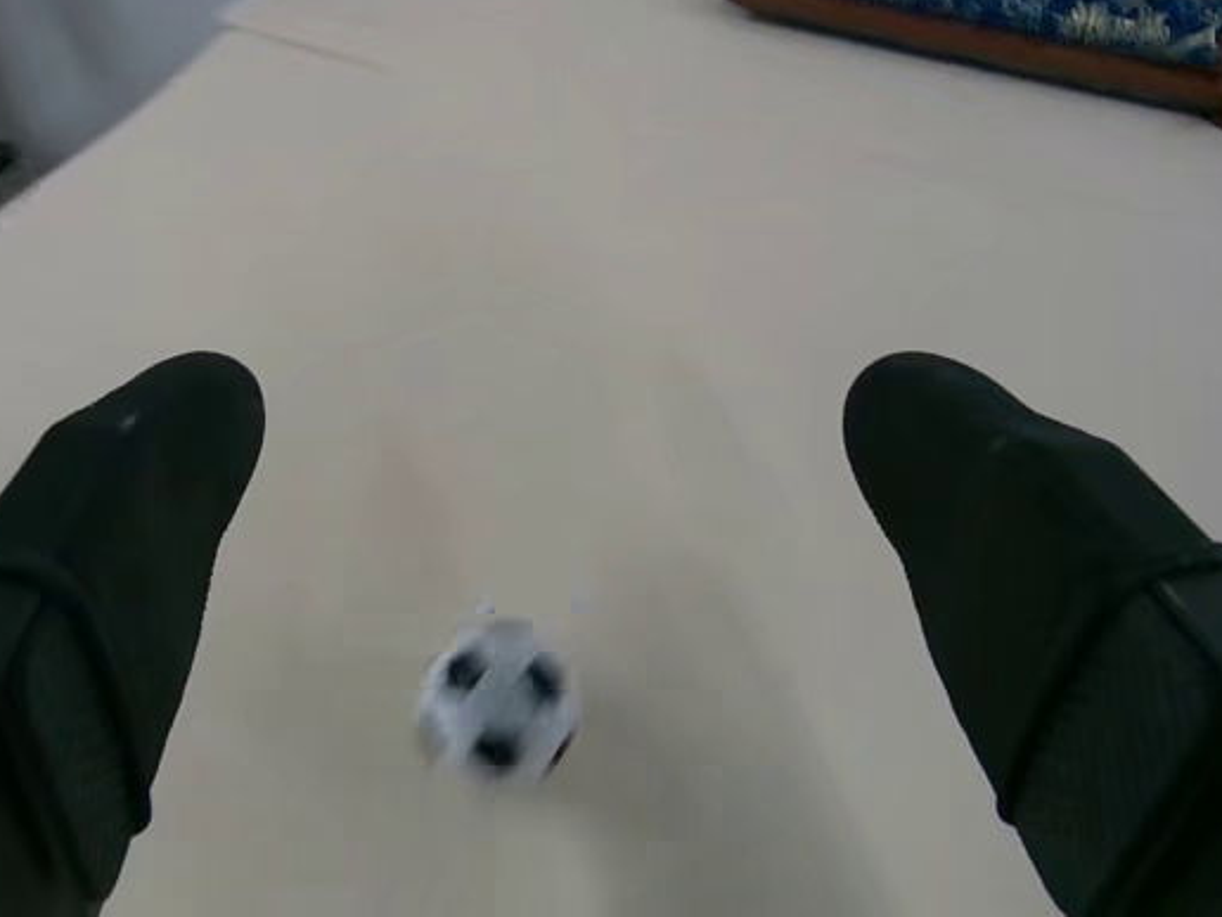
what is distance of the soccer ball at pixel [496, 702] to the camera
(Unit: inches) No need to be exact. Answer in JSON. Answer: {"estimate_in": 6}
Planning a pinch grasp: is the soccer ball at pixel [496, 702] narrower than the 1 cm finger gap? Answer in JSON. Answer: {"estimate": false}
